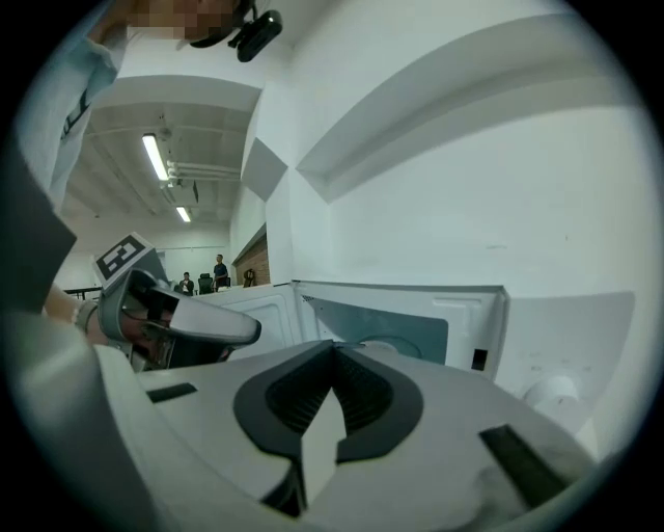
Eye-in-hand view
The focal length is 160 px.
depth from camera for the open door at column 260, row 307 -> The camera is 28.5 centimeters from the open door at column 260, row 307.
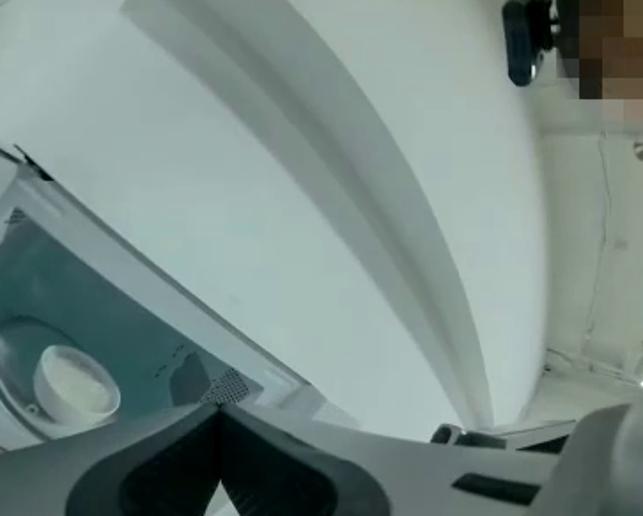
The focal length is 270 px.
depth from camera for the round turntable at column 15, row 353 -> The camera is 15.2 centimeters from the round turntable at column 15, row 353.
